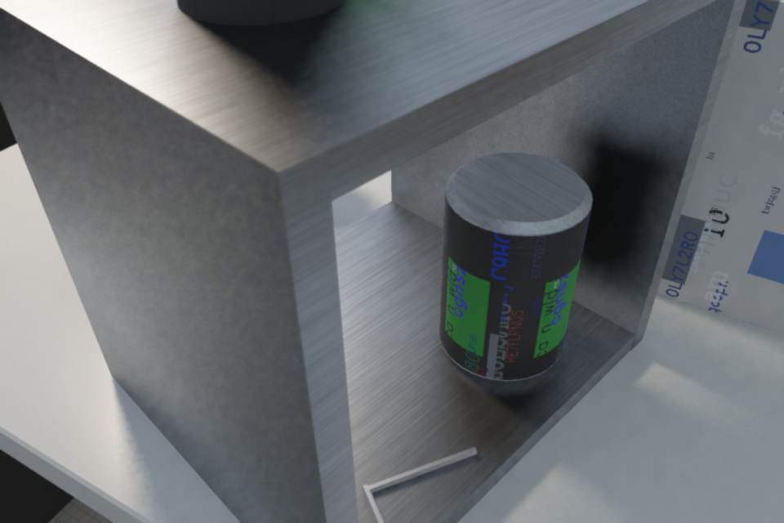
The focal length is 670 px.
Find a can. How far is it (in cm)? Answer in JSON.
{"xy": [510, 262], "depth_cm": 32.6}
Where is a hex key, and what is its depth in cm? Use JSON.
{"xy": [406, 476], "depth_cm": 33.2}
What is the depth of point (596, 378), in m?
0.394
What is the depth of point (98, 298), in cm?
33.6
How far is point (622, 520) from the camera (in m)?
0.330
